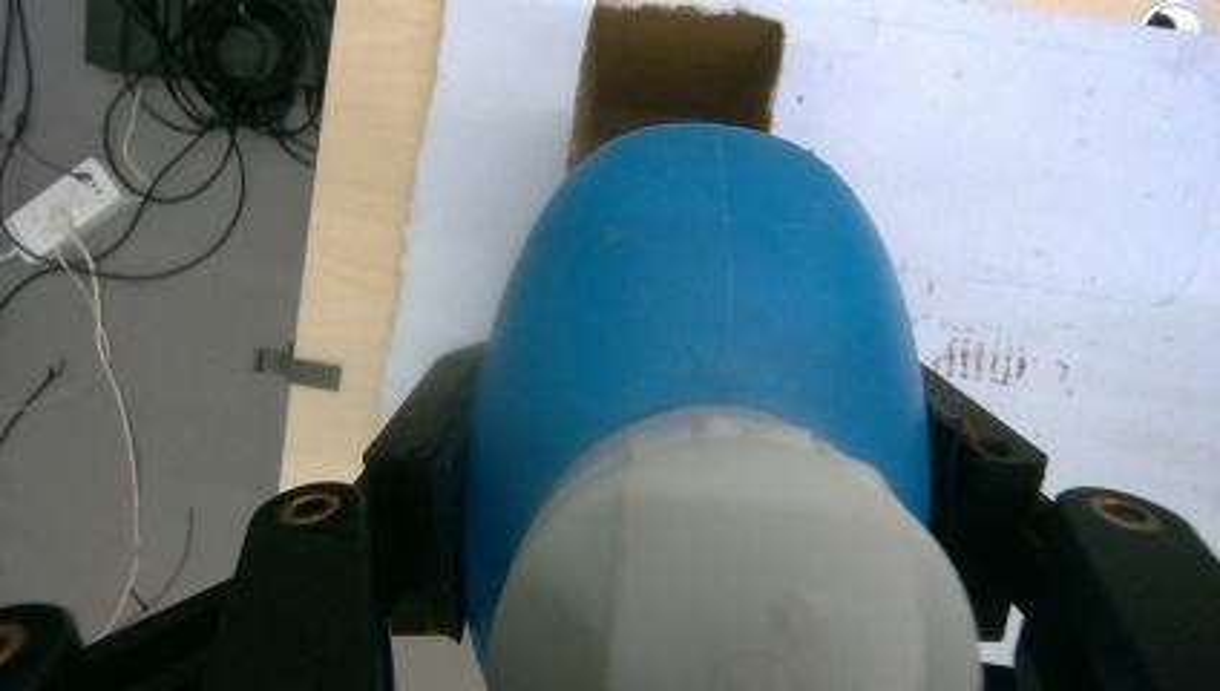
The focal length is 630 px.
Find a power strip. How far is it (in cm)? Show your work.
Position in the image: (67, 208)
Endpoints: (17, 247), (110, 178)
Span in the image = √((110 − 17)² + (247 − 178)²) = 116 px
Real span ≈ 21.7 cm
Distance = focal length × real span / span in the image = 630 × 21.7 / 116 = 117.9 cm
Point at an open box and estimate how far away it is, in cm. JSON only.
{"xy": [677, 73], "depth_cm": 38.1}
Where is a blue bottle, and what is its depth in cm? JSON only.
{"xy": [697, 332], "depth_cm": 6.8}
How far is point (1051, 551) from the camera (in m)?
0.065
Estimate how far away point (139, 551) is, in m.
1.187
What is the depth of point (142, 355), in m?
1.165
